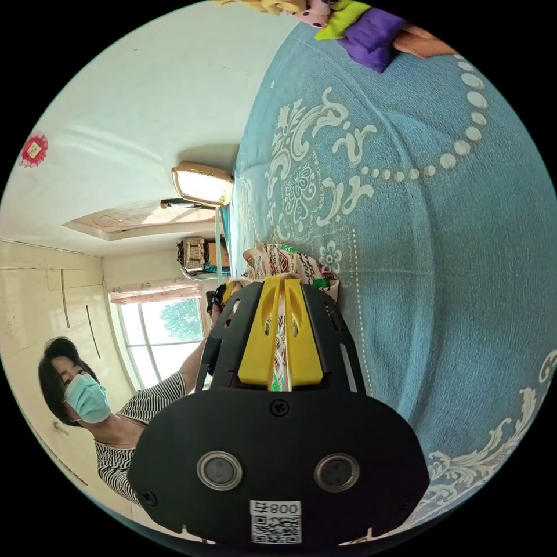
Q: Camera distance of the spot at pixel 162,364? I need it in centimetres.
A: about 290.8 centimetres
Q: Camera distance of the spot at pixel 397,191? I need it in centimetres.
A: about 8.3 centimetres
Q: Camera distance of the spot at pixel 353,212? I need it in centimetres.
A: about 12.6 centimetres
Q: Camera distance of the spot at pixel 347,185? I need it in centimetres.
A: about 12.7 centimetres
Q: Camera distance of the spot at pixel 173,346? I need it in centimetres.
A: about 298.5 centimetres
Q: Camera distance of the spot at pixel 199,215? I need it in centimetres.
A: about 165.8 centimetres
